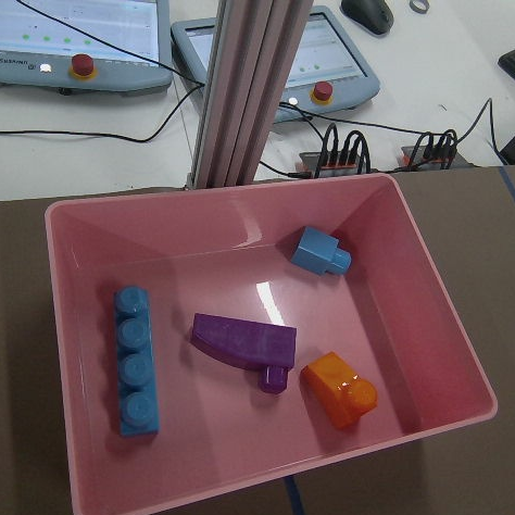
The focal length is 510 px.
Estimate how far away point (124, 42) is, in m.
0.761
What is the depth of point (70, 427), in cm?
32.8
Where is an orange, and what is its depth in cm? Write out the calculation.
Location: (340, 391)
Edge pixels: (321, 356), (360, 416)
Apparent size = √((360 − 321)² + (416 − 356)²) = 72 px
Physical size ≈ 6.4 cm
Depth = focal length × physical size ÷ apparent size = 510 × 6.4 ÷ 72 = 45.3 cm
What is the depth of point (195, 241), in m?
0.506
